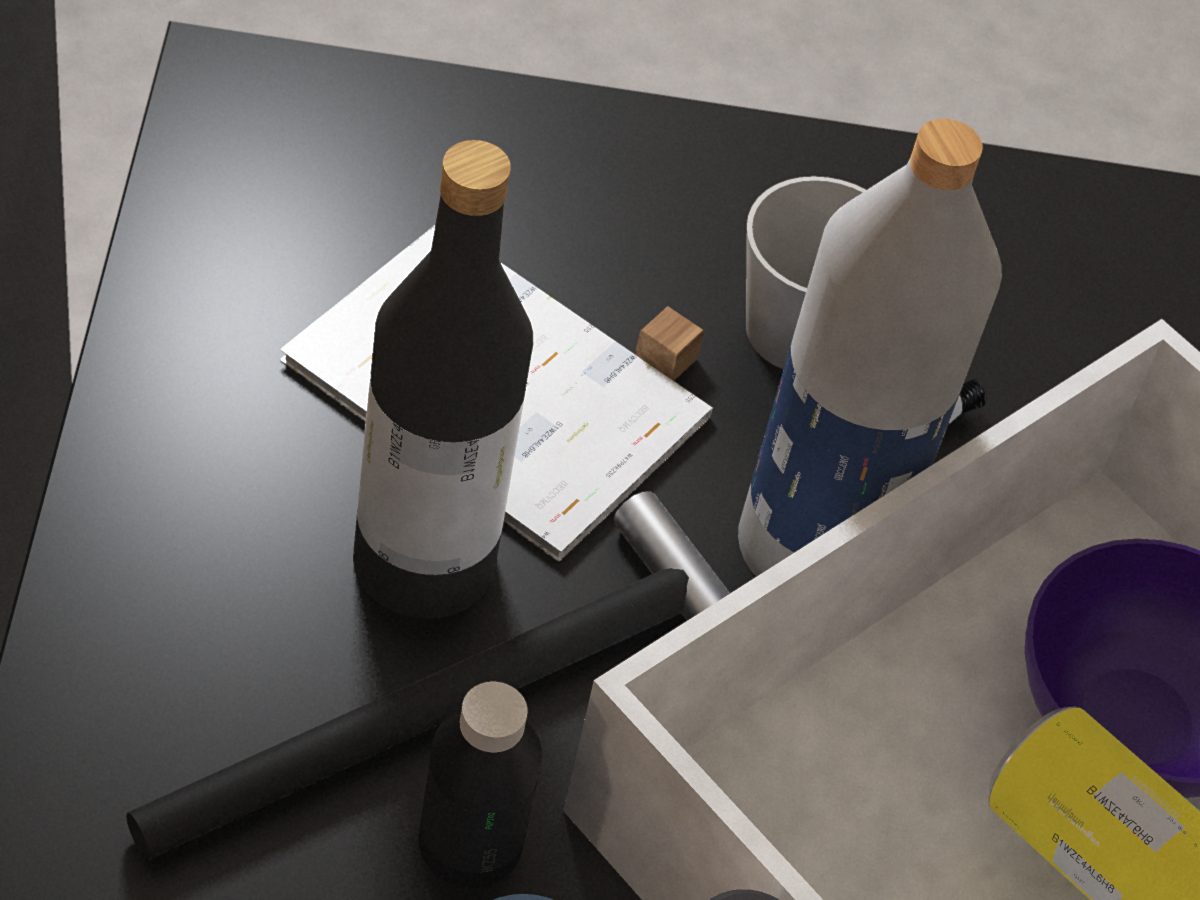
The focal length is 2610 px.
Where along the depth axis is the cube seen at (x=669, y=343), counting from the camera? Answer in cm. No need to be exact. Say it as you would aloud. one hundred forty-seven centimetres
Can you tell if the bottle seen at (x=444, y=405) is more than 57 centimetres away from the camera? (yes/no) yes
Relative to the camera, is the point at (x=464, y=31) nearer than the hammer seen at (x=445, y=688)? (yes/no) no
At what distance from the camera does the point at (x=1081, y=446) appear? Answer in cm. No need to be exact. Say it as you would aloud. one hundred forty-two centimetres
